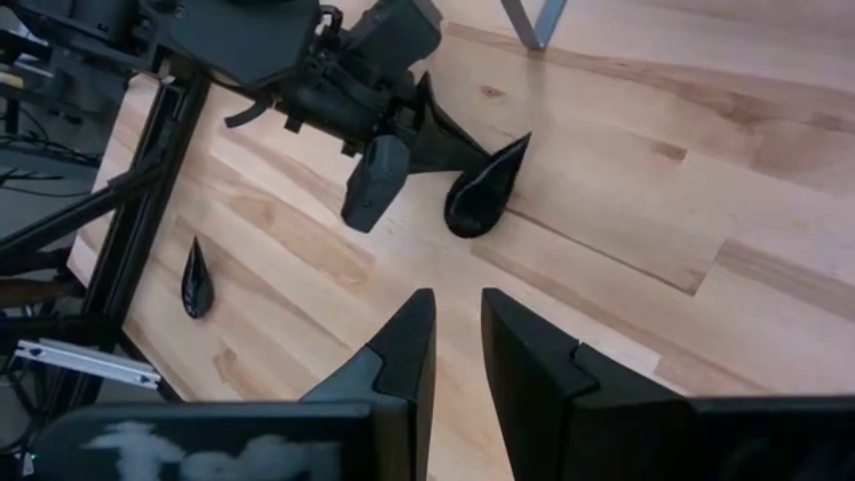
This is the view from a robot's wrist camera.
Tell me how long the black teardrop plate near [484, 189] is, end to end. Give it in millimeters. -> 84 mm
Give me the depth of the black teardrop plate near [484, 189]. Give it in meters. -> 0.342 m
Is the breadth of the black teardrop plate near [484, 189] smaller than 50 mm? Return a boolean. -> true
